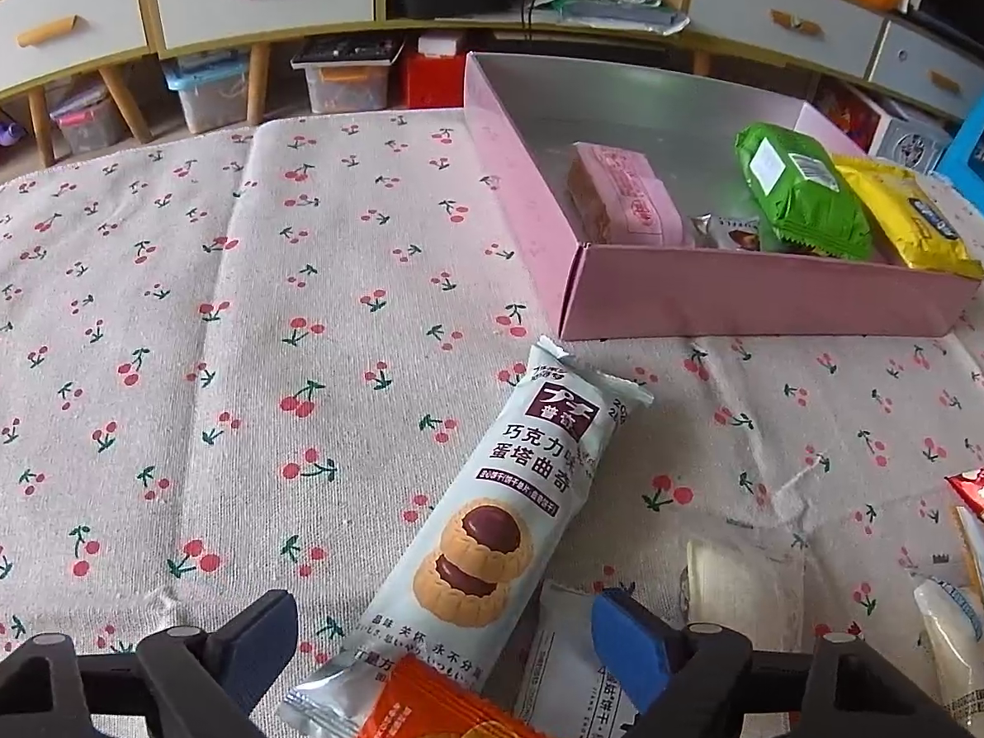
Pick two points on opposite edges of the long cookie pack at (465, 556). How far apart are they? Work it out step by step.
Physical size ≈ 3.3 cm
Opposite edges: (423, 526), (527, 600)
Apparent size = sqrt((527 - 423)^2 + (600 - 526)^2) = 128 px
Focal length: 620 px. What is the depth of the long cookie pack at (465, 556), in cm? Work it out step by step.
Distance from the camera = focal length * physical size / apparent size = 620 * 3.3 / 128 = 16.0 cm
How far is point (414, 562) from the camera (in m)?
0.15
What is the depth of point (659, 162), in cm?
31.6
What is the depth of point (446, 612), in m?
0.14
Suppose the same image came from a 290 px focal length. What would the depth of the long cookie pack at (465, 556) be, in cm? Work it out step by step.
Distance from the camera = focal length * physical size / apparent size = 290 * 3.3 / 128 = 7.5 cm
